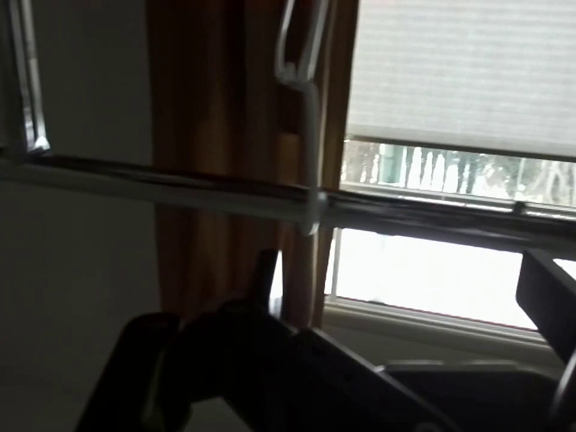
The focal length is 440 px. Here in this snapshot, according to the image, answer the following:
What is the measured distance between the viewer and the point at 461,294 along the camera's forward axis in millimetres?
1228

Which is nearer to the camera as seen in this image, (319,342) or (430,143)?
(319,342)

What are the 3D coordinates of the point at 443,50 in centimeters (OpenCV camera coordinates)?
(34.7, -36.9, 96.3)

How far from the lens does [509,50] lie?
3.040 feet

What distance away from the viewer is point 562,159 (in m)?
0.970

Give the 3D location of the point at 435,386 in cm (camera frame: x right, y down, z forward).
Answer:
(3.0, 3.5, 8.8)

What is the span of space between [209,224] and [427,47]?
0.660m

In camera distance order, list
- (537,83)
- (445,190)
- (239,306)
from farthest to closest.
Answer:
(445,190), (537,83), (239,306)

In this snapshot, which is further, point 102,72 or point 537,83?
point 102,72

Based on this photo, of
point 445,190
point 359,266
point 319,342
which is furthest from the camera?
point 359,266

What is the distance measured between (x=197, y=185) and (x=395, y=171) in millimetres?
673

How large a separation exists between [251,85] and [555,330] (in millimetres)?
867

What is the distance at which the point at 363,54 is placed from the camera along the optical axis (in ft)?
3.320

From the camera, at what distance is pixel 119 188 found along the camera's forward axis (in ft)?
1.979

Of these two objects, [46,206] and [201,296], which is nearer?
[201,296]

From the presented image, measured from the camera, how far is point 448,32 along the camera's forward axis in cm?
94.8

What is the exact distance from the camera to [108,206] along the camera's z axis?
132.9 centimetres

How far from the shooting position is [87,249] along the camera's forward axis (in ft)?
4.625

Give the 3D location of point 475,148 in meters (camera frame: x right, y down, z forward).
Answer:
(0.443, -0.160, 1.014)

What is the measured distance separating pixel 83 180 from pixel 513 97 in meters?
0.878

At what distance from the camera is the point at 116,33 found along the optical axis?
1098mm

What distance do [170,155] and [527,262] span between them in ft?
3.402

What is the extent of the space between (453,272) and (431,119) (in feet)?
1.476
